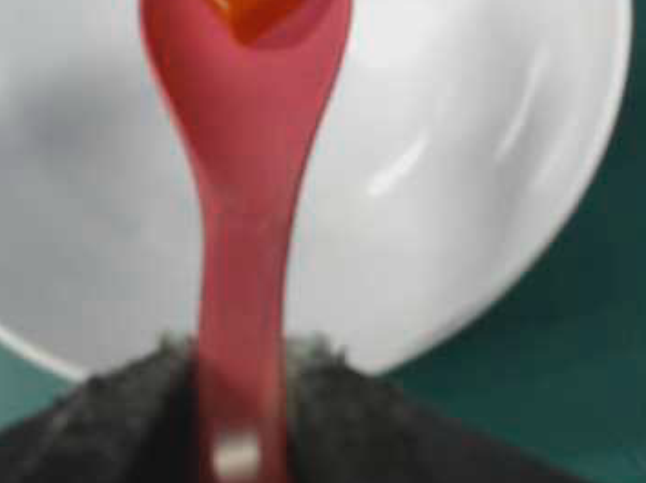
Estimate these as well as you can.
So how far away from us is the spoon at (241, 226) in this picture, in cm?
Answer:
It's roughly 16.3 cm from the lens.
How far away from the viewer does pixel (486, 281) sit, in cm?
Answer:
I'd say 21.7 cm.
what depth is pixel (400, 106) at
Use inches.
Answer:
Around 11.3 in.
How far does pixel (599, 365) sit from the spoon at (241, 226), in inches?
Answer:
The distance is about 5.5 in.
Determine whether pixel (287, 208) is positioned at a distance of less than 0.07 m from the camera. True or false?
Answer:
False.
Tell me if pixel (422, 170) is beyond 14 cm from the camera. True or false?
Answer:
True.
